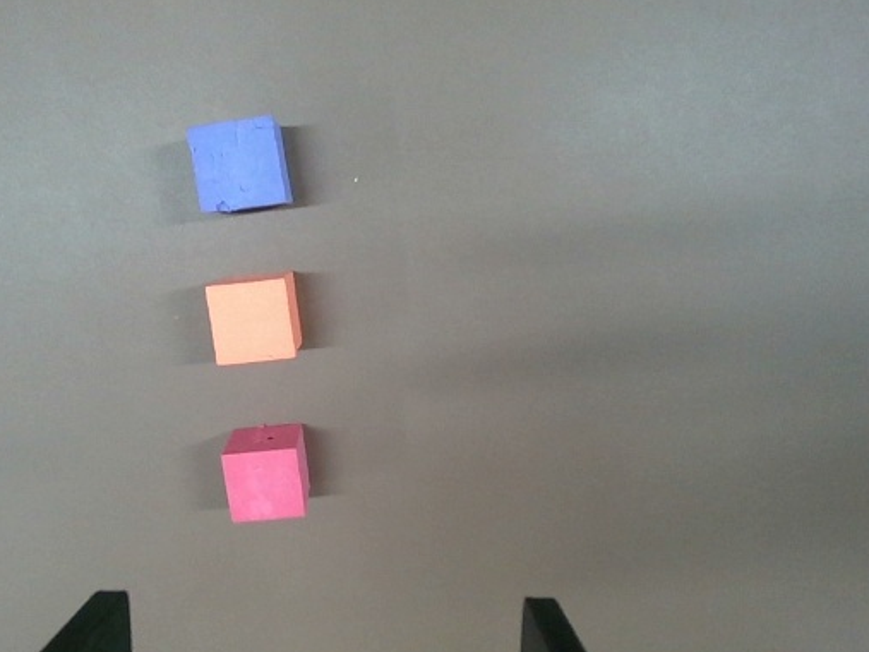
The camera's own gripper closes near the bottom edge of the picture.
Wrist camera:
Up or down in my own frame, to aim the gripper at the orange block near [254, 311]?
up
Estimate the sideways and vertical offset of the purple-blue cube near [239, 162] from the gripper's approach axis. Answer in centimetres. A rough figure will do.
8 centimetres to the left, 19 centimetres up
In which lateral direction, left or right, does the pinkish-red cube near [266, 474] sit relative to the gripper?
left
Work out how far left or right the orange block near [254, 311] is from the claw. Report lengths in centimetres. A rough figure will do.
7 centimetres to the left
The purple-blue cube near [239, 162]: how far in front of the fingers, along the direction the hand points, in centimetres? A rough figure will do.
approximately 32 centimetres
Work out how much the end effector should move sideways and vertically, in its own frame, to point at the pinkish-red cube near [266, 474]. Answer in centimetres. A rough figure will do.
7 centimetres to the left, 4 centimetres down
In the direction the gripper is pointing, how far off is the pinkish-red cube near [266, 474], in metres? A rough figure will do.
approximately 0.36 metres
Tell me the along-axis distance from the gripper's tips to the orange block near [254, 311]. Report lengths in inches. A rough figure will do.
approximately 13 inches
